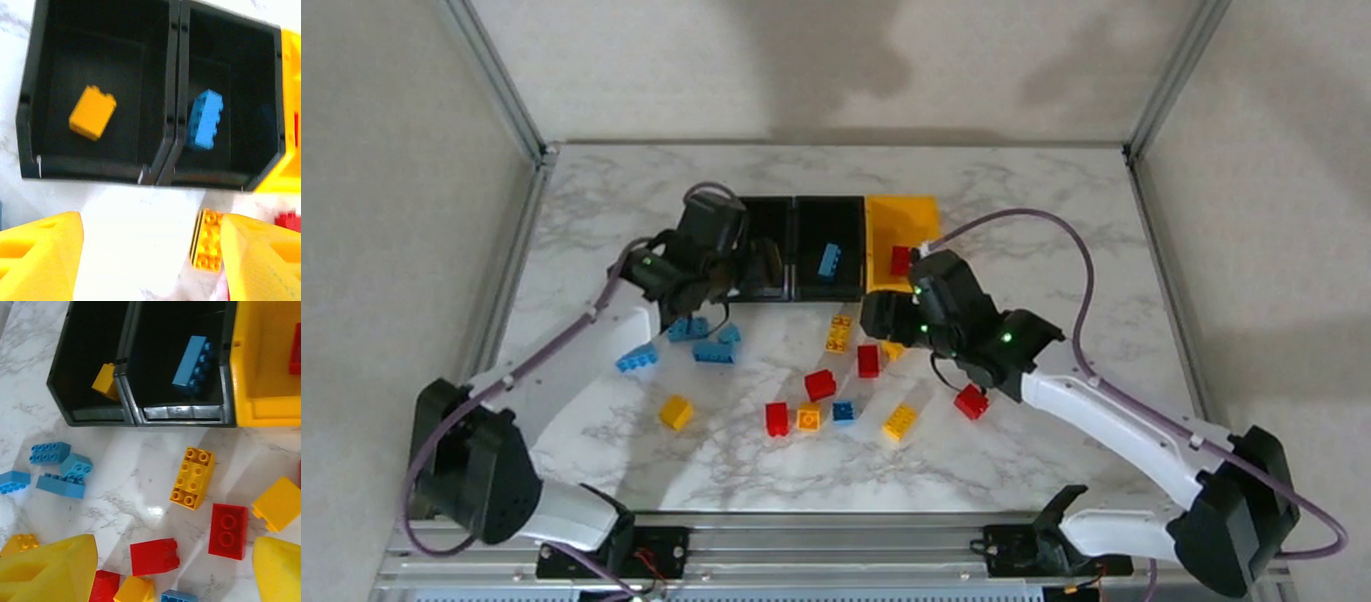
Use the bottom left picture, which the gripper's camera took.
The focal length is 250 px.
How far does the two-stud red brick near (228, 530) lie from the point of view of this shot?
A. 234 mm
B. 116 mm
A.

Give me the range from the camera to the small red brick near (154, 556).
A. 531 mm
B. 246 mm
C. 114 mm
B.

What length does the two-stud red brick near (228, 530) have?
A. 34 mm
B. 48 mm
B.

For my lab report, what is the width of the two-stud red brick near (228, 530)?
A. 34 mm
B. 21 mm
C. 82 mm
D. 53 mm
A.

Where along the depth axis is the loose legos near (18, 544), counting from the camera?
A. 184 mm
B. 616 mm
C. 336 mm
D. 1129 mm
C.

